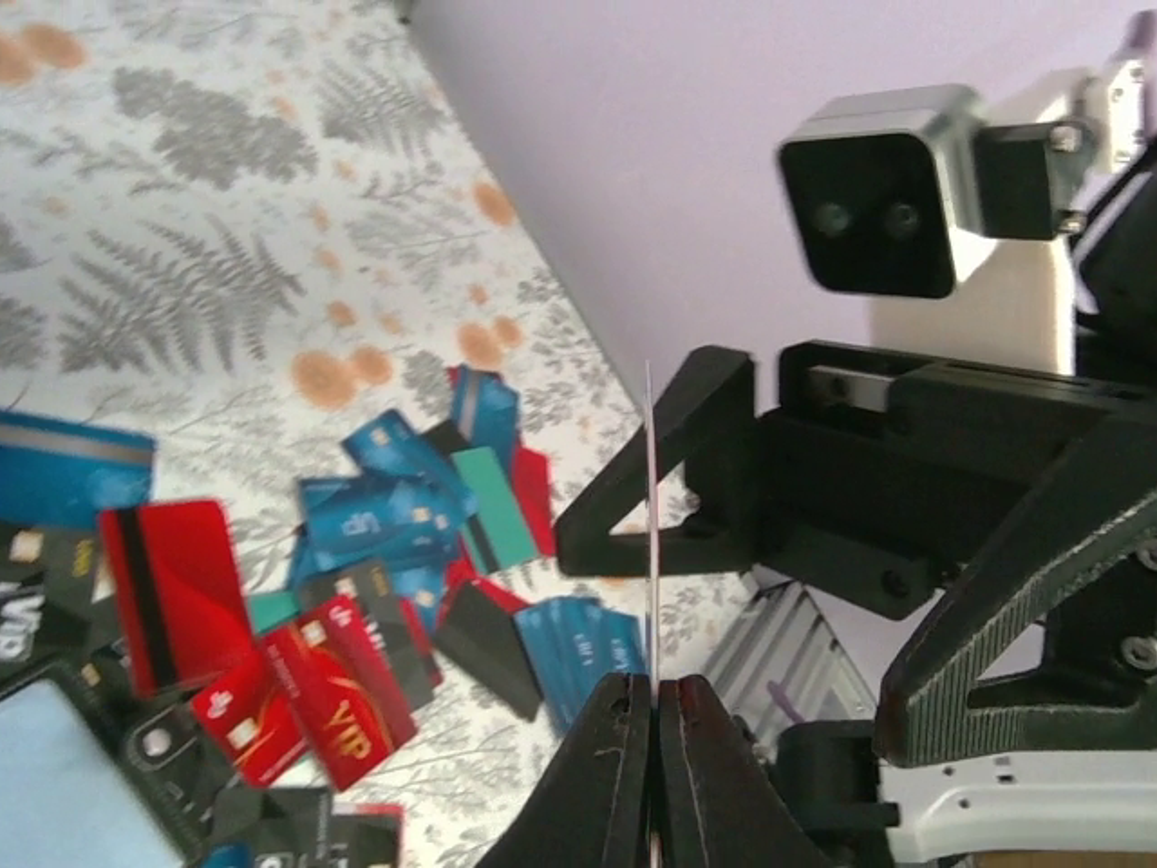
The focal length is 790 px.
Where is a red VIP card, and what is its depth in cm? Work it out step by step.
Pixel: (241, 709)
Endpoints: (221, 676), (290, 765)
Size in the image = √((290 - 221)² + (765 - 676)²) = 113 px
True size ≈ 5.3 cm
Depth = focal length × true size / size in the image = 790 × 5.3 / 113 = 37.1 cm
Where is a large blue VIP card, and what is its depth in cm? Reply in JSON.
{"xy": [17, 469], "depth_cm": 33.9}
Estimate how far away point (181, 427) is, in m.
0.40
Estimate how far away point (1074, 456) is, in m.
0.14
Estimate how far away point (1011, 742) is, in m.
0.14
